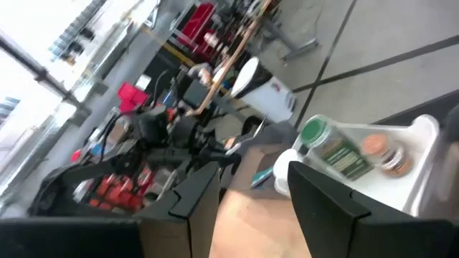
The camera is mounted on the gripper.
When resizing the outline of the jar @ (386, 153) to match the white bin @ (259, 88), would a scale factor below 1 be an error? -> yes
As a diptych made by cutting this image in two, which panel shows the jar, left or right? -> right
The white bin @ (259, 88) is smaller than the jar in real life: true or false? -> false
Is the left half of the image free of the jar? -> yes
